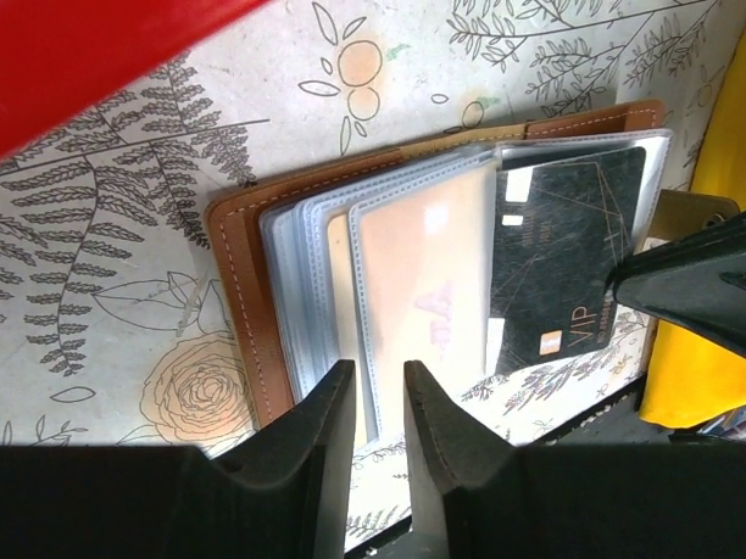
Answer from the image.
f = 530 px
After rotating the frame by 180°, which direction from the brown wallet near x=241, y=292, left or right, would you look to find the black card near x=566, y=257? Answer in JSON. Answer: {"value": "left"}
Which side of the tan card near x=424, y=279, right or left in the image, would need padding to protect it from a sideways knock against the black card near x=566, y=257? Answer in JSON. Answer: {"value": "right"}
Which way should the camera pan to bring the brown wallet near x=241, y=292 to the middle of the frame: right or left? Answer in JSON. Answer: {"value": "left"}
